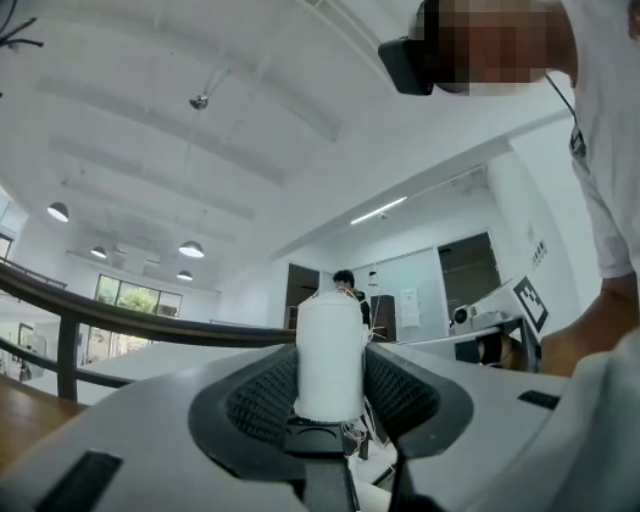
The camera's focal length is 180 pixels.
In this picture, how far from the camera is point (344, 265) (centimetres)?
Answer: 519.2
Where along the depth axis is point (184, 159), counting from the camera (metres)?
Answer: 3.232
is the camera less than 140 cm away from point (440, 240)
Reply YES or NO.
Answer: NO.
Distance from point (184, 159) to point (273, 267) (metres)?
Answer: 3.167
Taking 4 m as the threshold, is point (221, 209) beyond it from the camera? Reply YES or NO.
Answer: YES.
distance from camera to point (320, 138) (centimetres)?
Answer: 304.5
